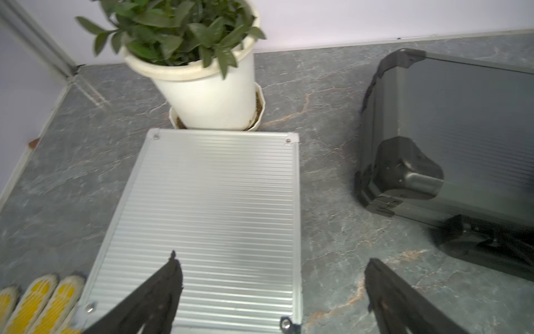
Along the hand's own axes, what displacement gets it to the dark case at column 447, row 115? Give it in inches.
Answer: Right by 7.7 inches, up by 1.6 inches and forward by 5.6 inches.
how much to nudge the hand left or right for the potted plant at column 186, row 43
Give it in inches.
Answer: Left by 3.1 inches.
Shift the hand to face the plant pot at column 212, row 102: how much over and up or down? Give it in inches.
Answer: Left by 2.9 inches and up by 1.8 inches.
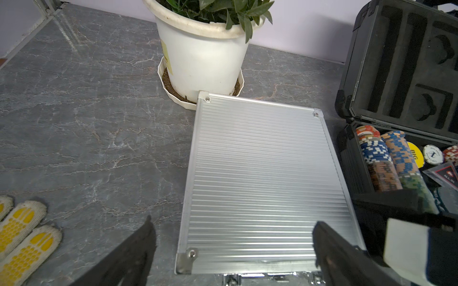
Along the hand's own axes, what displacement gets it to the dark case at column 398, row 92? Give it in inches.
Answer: Right by 13.3 inches, up by 0.9 inches and forward by 10.5 inches.
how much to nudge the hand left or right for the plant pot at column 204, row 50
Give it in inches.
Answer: Left by 1.3 inches.
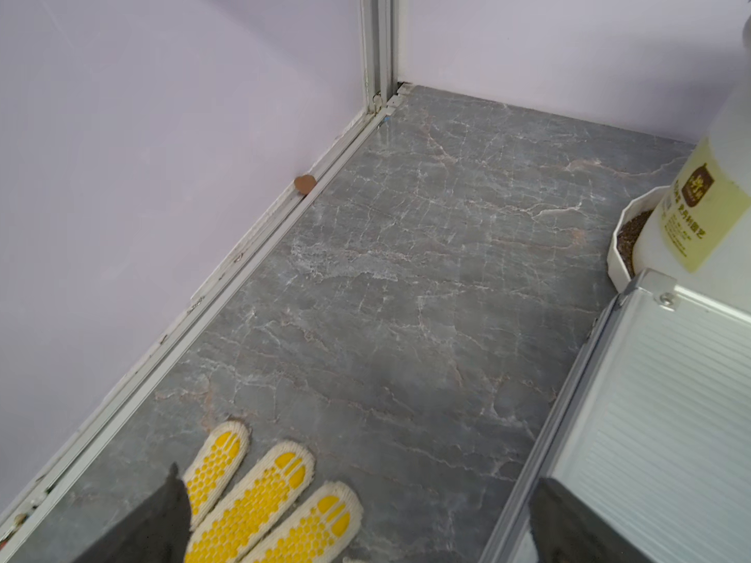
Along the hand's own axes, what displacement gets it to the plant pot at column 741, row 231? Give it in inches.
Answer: Right by 7.6 inches, up by 1.6 inches and forward by 4.2 inches.
